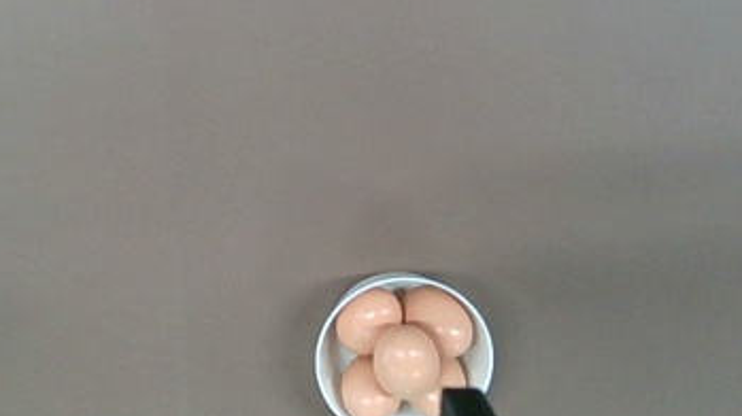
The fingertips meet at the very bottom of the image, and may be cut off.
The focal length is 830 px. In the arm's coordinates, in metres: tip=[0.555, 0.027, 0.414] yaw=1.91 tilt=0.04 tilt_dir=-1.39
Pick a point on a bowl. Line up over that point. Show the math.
Bowl: at (332, 383)
Spot straight below the gripper: (263, 126)
Offset right in the image ~ 0.047 m
Offset up in the image ~ -0.174 m
Image right, in the arm's axes = (cos(yaw), sin(yaw)) = (cos(1.91), sin(1.91)) = (-0.333, 0.943)
Image up, in the arm's axes = (-sin(yaw), cos(yaw)) = (-0.943, -0.333)
Move = offset right * image right + offset up * image up = 0.047 * (-0.333, 0.943) + (-0.174) * (-0.943, -0.333) = (0.148, 0.102) m
Target = tip + move = (0.555, 0.027) + (0.148, 0.102) = (0.703, 0.129) m
Length of the move = sqrt(0.148**2 + 0.102**2) = 0.180 m
Lined up already (within 0.02 m)? 0.180 >= 0.02, so no
